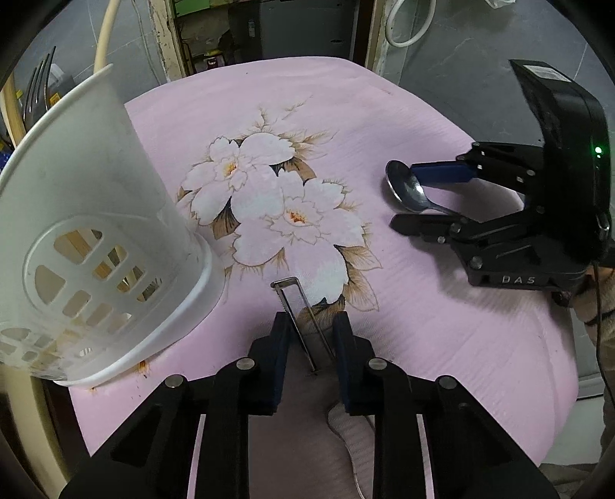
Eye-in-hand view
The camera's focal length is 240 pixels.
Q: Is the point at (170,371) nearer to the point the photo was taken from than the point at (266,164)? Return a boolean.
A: true
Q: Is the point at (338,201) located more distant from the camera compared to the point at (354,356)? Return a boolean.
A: true
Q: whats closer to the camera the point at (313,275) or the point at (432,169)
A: point at (313,275)
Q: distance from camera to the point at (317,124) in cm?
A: 21.1
